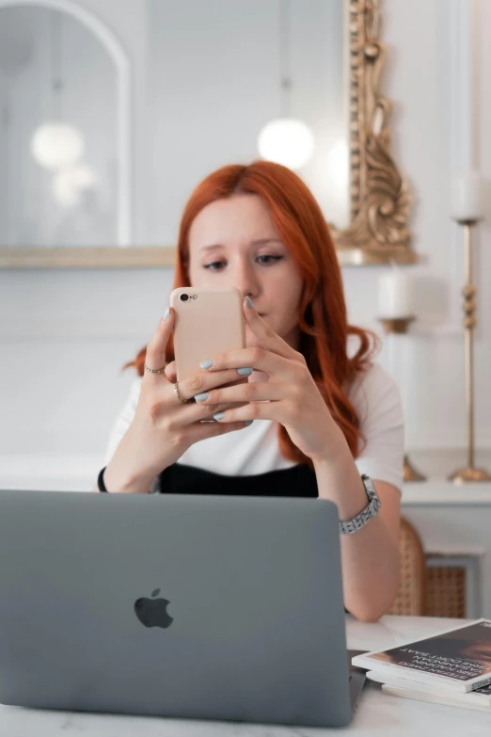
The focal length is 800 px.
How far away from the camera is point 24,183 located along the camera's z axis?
7.30ft

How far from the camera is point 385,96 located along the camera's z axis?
7.13ft

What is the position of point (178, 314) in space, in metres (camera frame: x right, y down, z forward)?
(-0.08, -0.07, 0.99)

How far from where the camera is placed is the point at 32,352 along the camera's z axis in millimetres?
2277

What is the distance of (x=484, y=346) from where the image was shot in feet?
7.20

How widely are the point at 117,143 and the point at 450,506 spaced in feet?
4.25

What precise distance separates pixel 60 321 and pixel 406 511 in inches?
42.2

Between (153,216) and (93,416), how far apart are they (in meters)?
0.58

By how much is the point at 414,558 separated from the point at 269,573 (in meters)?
1.13

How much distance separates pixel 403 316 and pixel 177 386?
1132 millimetres

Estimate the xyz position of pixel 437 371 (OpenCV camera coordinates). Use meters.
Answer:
(0.52, 0.01, 2.20)

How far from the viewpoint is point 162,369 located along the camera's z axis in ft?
3.38

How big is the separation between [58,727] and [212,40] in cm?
188

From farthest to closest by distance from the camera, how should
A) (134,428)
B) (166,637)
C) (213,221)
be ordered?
(213,221)
(134,428)
(166,637)

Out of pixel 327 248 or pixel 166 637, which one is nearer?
pixel 166 637

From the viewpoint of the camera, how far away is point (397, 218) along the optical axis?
2158mm

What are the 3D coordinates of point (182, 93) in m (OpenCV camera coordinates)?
(-0.17, -0.75, 2.19)

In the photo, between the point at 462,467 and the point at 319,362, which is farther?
the point at 462,467

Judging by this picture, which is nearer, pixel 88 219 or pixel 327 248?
pixel 327 248

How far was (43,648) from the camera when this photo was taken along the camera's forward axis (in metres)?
0.75

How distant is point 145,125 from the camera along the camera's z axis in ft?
7.20

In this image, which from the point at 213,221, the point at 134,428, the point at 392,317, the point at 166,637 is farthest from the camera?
the point at 392,317

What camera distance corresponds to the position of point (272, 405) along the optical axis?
101 centimetres
